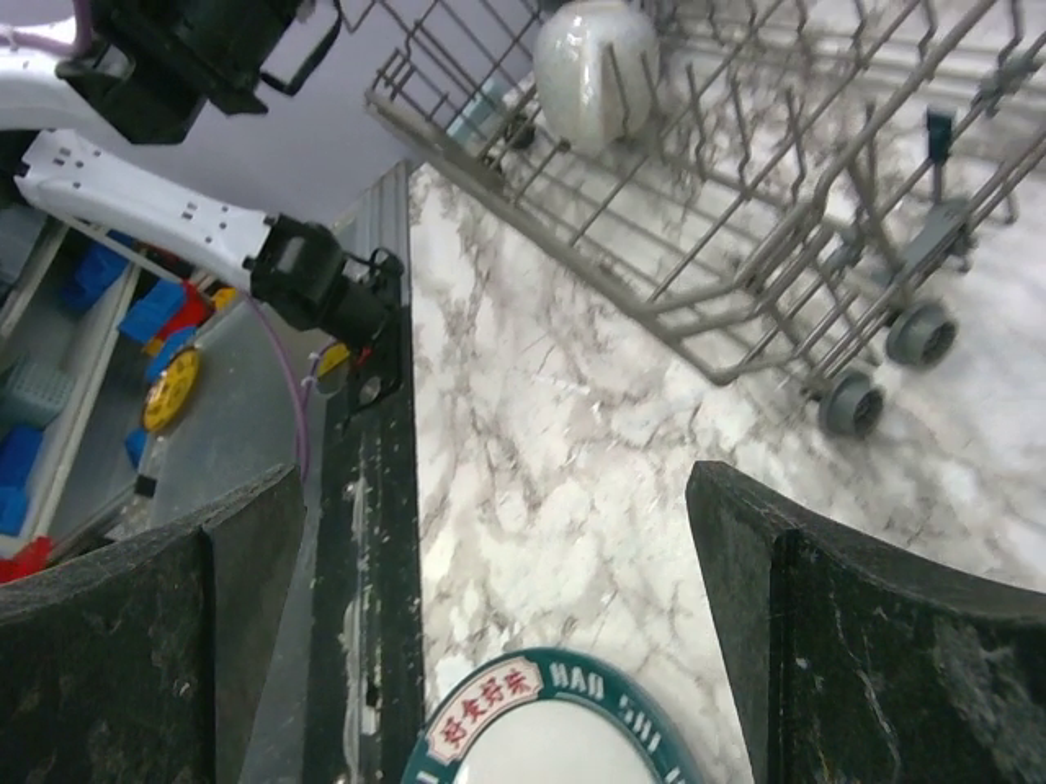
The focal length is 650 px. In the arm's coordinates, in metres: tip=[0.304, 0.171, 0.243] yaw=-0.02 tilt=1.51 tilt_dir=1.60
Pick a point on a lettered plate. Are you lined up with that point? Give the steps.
Lettered plate: at (543, 714)
Spot straight below the gripper: (798, 656)
Offset right in the image ≈ -0.143 m
Offset up in the image ≈ -0.011 m
Image right, in the arm's axes = (cos(yaw), sin(yaw)) = (cos(-0.02), sin(-0.02)) = (1.000, -0.020)
Image up, in the arm's axes = (-sin(yaw), cos(yaw)) = (0.020, 1.000)
Move = offset right * image right + offset up * image up = -0.143 * (1.000, -0.020) + (-0.011) * (0.020, 1.000) = (-0.143, -0.008) m
New position = tip + move = (0.304, 0.171) + (-0.143, -0.008) = (0.161, 0.163) m
Length of the move = sqrt((-0.143)^2 + (-0.008)^2) = 0.143 m
Lined up (within 0.02 m)? 0.143 >= 0.02, so no
